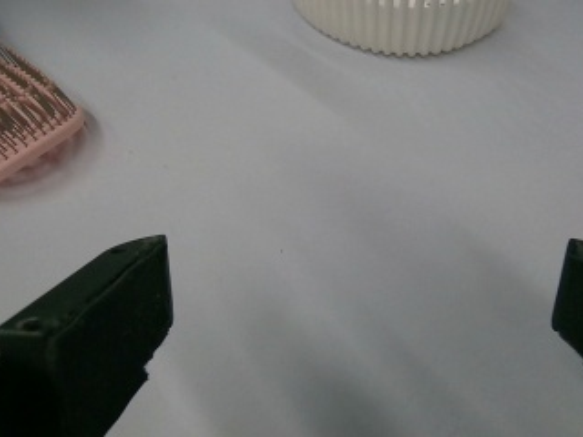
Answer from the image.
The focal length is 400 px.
From this vantage point, how far off is pixel (432, 26)?
(A) 15cm
(B) 21cm
(B) 21cm
which is deeper pixel (383, 104) or pixel (427, 414)
(A) pixel (427, 414)
(B) pixel (383, 104)
(B) pixel (383, 104)
Please give distance of pixel (13, 259) from pixel (432, 26).
(A) 8cm
(B) 23cm
(C) 4cm
(D) 13cm
(B) 23cm
Camera-to-pixel (500, 75) range?
(A) 41cm
(B) 21cm
(C) 58cm
(D) 29cm
(B) 21cm
What is the true 3D distance from pixel (383, 104) to pixel (427, 414)?
(A) 9cm
(B) 15cm
(B) 15cm
In terms of distance to the camera, which is greater: pixel (512, 330) or pixel (13, 259)?
(A) pixel (512, 330)
(B) pixel (13, 259)
(B) pixel (13, 259)
In this picture, how far from the camera is pixel (296, 230)?
(A) 17cm
(B) 36cm
(C) 4cm
(D) 8cm
(A) 17cm
